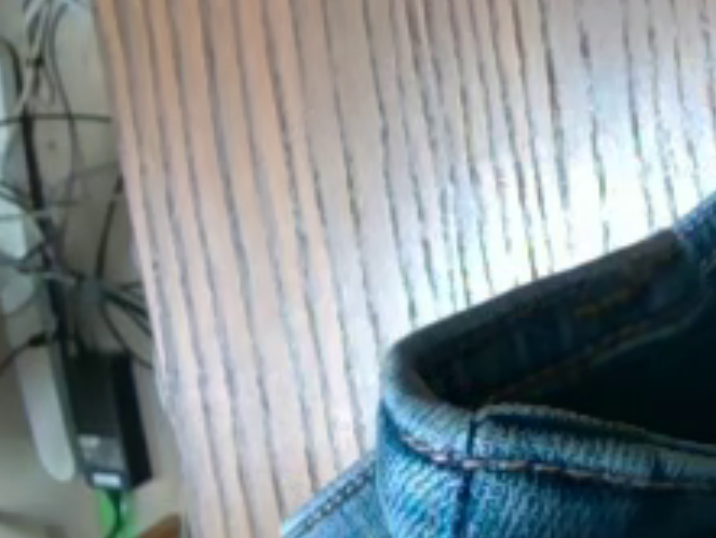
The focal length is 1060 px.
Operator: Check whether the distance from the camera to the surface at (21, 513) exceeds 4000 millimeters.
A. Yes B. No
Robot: B.
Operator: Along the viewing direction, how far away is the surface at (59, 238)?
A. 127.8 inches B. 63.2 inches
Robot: B.
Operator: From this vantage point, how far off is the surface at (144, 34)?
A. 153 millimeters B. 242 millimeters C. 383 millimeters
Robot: B.
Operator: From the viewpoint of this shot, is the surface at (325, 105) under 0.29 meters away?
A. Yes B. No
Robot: A.
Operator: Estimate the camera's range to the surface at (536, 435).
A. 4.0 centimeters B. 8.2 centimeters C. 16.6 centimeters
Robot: B.
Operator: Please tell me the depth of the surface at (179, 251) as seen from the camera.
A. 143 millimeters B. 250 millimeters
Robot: B.
